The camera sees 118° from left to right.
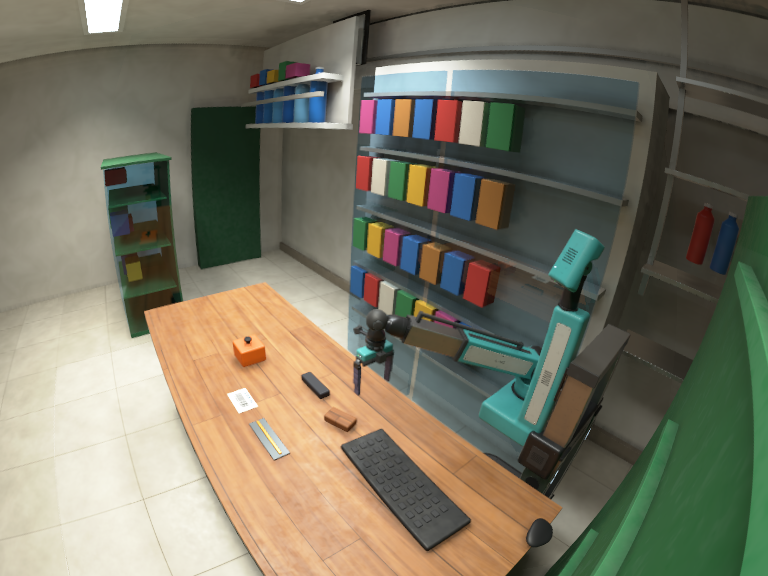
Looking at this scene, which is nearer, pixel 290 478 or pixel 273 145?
pixel 290 478

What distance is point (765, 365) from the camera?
17.4 cm

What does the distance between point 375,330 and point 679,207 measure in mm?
1939

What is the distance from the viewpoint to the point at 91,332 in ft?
10.064

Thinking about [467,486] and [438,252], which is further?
[438,252]

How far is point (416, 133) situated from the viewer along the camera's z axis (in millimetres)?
2109

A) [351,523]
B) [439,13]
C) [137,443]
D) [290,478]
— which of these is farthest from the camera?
[439,13]

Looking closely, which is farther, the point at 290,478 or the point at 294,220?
the point at 294,220

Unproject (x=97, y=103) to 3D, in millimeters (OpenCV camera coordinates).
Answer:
(-3459, -2227, 3183)

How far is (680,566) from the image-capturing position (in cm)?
17.7

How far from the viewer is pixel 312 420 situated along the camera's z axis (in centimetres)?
142.4

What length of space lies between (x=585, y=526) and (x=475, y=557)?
4.524 feet

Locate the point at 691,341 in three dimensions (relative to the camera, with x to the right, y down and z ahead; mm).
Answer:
(1916, 333, 1759)

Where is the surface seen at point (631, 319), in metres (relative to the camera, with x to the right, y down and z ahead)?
(1.624, 0.207, 2.075)

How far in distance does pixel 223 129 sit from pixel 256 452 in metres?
4.350

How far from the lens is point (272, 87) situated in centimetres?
351.7

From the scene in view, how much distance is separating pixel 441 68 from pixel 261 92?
9.151ft

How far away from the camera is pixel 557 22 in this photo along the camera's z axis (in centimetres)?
186.5

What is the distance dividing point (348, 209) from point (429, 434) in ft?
10.530

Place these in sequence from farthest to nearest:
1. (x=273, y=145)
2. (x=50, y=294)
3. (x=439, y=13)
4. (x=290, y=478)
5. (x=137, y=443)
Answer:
(x=273, y=145)
(x=50, y=294)
(x=439, y=13)
(x=137, y=443)
(x=290, y=478)

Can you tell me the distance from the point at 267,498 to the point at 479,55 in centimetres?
301.6

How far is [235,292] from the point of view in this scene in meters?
2.413

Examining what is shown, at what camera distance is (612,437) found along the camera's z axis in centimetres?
224.2
